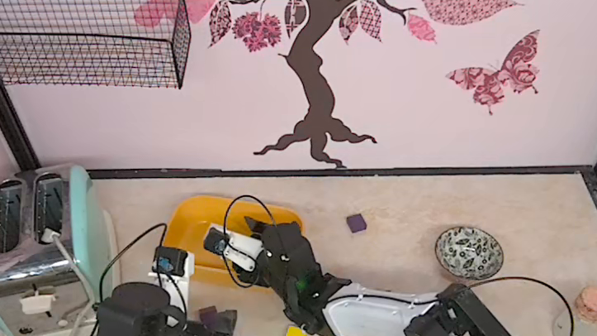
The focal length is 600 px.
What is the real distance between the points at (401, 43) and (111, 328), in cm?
75.4
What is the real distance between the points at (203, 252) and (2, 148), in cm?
53.9
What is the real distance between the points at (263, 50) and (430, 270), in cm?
49.6
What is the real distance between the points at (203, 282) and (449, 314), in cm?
45.3
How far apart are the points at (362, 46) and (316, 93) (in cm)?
13.1
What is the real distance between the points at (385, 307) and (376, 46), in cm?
55.2
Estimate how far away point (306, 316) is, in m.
0.822
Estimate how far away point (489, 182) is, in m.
1.226
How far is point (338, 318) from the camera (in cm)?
78.1
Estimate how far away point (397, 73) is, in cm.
112.5
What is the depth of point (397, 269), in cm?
109.1
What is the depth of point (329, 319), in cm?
79.7
